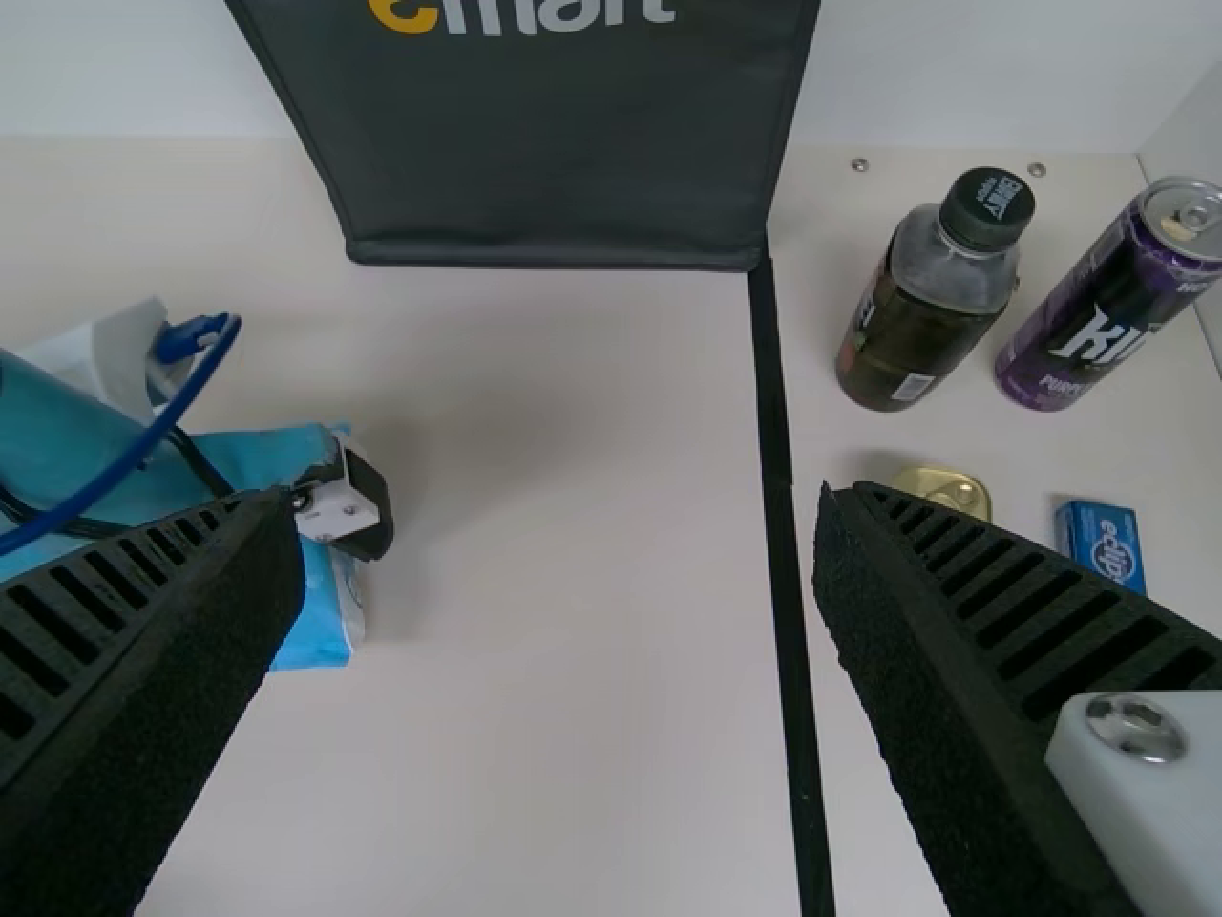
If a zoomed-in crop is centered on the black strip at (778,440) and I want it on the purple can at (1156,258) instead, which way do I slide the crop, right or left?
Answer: Right
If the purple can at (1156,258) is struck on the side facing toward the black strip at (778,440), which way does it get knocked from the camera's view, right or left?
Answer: Right
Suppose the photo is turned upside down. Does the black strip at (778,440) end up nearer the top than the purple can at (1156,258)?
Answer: Yes
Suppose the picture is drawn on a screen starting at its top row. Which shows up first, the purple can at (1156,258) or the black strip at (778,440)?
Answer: The purple can
